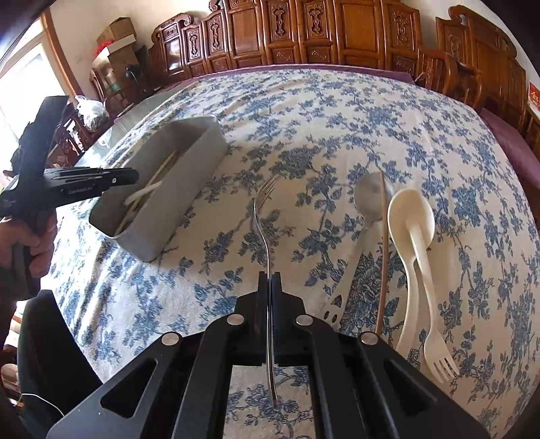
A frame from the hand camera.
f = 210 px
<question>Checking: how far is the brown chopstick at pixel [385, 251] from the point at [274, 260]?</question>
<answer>98 millimeters</answer>
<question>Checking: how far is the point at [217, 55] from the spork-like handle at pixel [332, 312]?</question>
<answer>1633 millimeters</answer>
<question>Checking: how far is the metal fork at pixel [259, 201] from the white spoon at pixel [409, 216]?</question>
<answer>152 millimeters</answer>
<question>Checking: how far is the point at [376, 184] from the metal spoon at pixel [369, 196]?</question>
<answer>17 millimeters</answer>
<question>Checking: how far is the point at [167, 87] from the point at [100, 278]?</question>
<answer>1745 millimeters</answer>
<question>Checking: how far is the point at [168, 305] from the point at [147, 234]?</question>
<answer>73 millimeters</answer>
